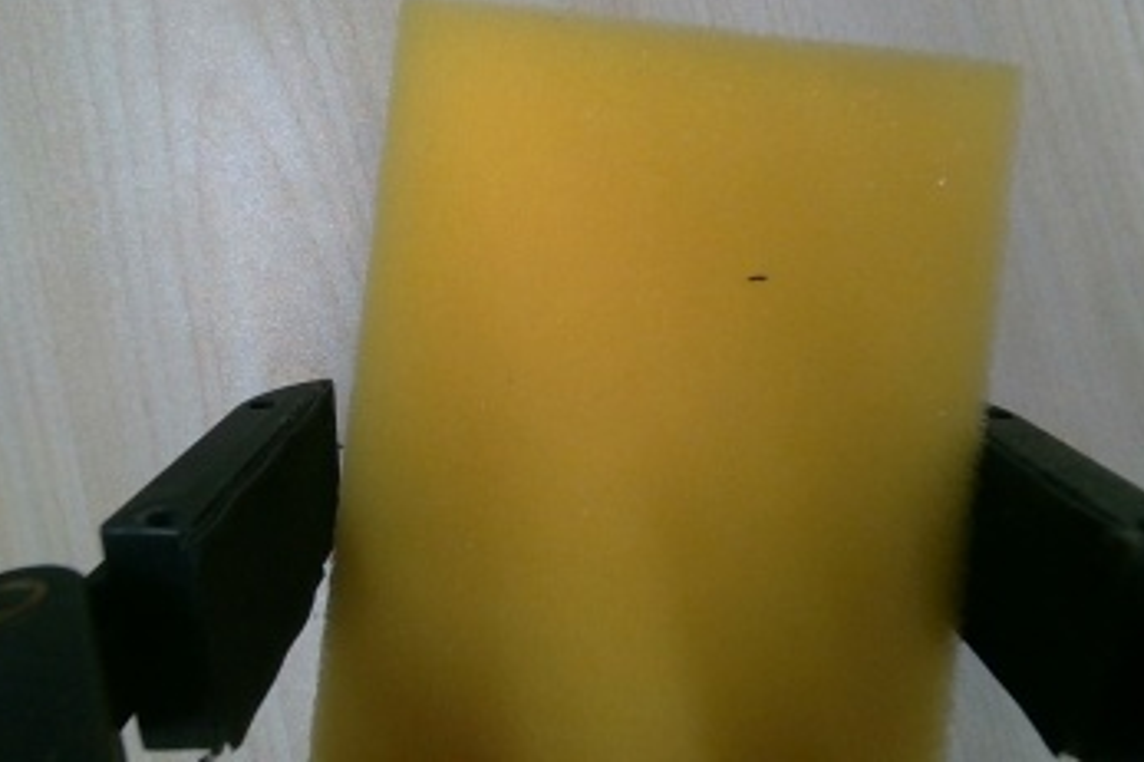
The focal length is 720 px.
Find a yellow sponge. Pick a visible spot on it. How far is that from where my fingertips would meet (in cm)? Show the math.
Where the fingertips would meet: at (599, 407), depth ~ 11.2 cm
Yellow sponge: at (670, 417), depth ~ 6.6 cm
Ahead = object depth - fingertip depth = 6.6 - 11.2 = -4.6 cm
Right of the fingertips ~ 0.3 cm
Down from the fingertips ~ -0.2 cm
Total distance = sqrt(ahead**2 + right**2 + down**2) = sqrt((-4.6)**2 + 0.3**2 + (-0.2)**2) = 4.6 cm
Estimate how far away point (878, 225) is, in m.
0.077
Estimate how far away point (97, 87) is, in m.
0.114
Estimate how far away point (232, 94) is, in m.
0.113
